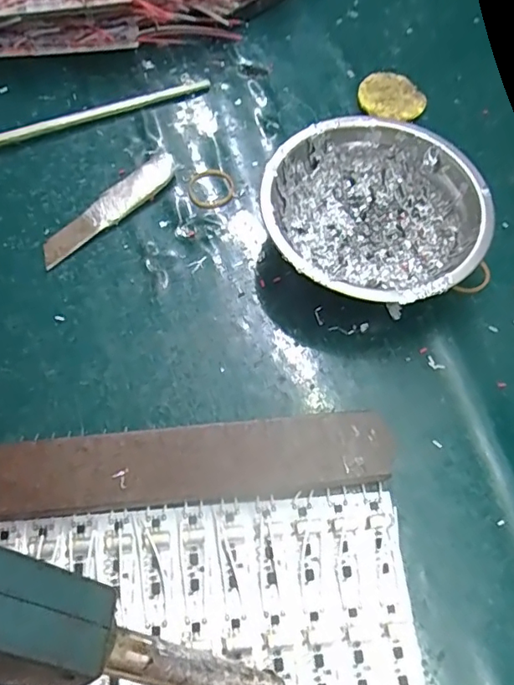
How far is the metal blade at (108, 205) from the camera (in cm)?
33.5
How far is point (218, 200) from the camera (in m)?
0.346
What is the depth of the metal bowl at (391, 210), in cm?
31.6
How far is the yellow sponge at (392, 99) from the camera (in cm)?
38.5
